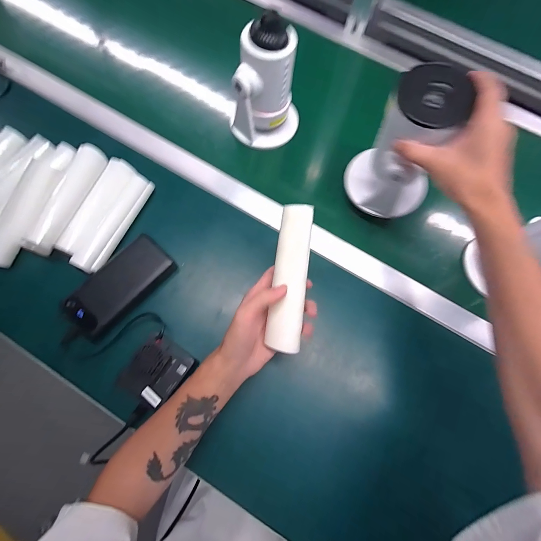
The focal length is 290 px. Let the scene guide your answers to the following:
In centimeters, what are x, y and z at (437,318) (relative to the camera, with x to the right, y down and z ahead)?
(24.2, 7.0, 42.6)

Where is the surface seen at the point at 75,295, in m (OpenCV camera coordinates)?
(-0.269, 0.034, 0.403)

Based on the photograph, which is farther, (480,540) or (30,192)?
(30,192)

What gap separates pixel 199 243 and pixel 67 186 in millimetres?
204

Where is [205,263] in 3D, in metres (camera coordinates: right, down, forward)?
(-0.102, -0.010, 0.459)

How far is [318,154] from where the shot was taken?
3.262 ft

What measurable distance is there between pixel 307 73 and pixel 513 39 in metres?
0.796

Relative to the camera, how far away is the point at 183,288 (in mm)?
443

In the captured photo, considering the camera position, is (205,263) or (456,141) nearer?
(456,141)

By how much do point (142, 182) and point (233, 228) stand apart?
16.0 cm

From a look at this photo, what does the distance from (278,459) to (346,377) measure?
0.450 ft

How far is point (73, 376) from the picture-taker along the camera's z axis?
39.9cm

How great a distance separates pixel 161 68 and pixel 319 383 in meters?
1.849

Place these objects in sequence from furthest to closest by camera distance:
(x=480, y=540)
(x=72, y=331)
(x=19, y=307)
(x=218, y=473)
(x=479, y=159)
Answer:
(x=19, y=307) → (x=72, y=331) → (x=218, y=473) → (x=479, y=159) → (x=480, y=540)

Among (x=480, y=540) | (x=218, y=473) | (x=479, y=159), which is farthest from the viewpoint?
(x=218, y=473)

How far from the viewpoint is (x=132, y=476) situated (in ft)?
1.034

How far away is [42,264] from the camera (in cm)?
45.2

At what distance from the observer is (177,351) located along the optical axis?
0.381 m

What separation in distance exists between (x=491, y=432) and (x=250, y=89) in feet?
1.785

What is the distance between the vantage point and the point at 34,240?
389 mm

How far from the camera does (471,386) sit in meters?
0.373

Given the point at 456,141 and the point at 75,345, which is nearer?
the point at 456,141

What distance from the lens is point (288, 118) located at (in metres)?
0.519
